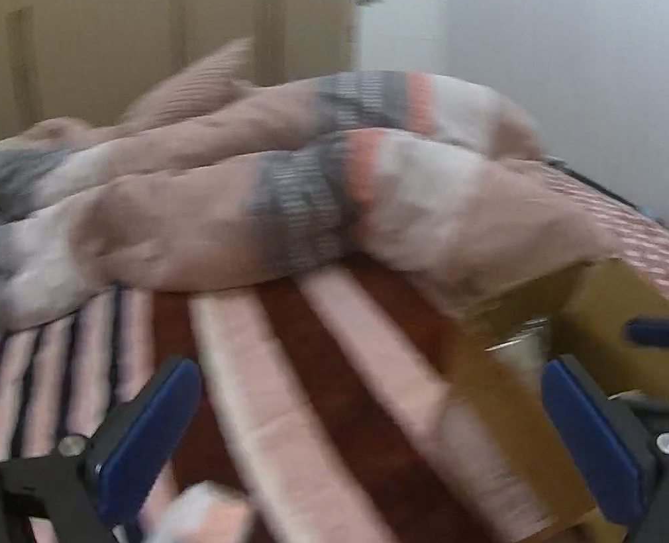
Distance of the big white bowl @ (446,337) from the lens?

I don't see a big white bowl.

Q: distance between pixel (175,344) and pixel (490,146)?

0.642 meters

